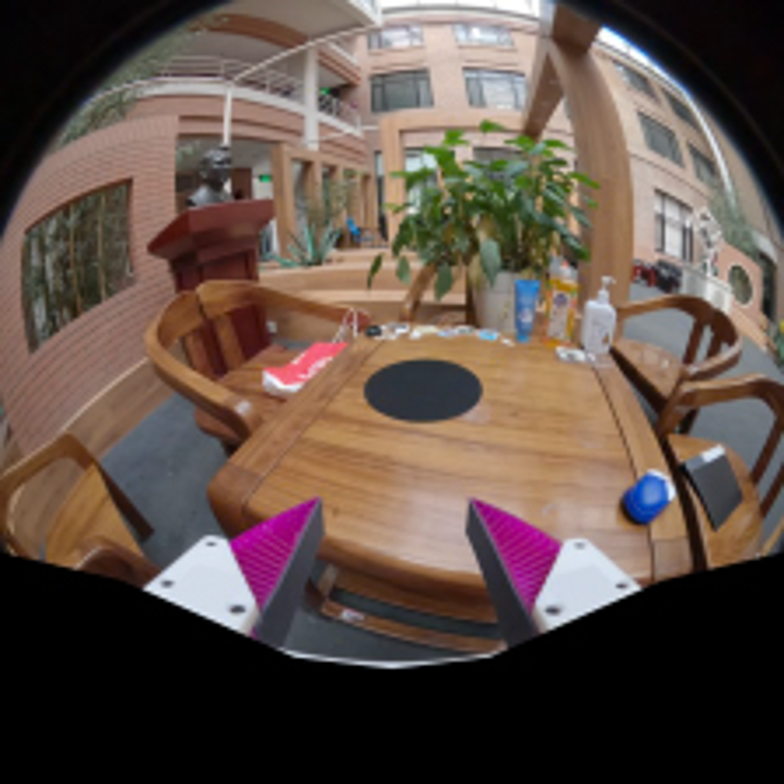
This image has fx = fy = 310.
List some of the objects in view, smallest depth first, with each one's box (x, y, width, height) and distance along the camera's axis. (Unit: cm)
- round black mat: [364, 360, 119, 60], 55.0 cm
- white pump bottle: [581, 276, 35, 78], 61.1 cm
- orange bottle: [546, 262, 32, 84], 61.9 cm
- blue tube: [514, 280, 25, 63], 66.8 cm
- red and white bag: [262, 343, 84, 53], 84.8 cm
- wooden chair: [144, 280, 210, 172], 89.1 cm
- dark bust statue: [189, 144, 42, 62], 106.5 cm
- wooden podium: [147, 200, 126, 178], 115.2 cm
- wooden chair: [399, 266, 77, 60], 130.3 cm

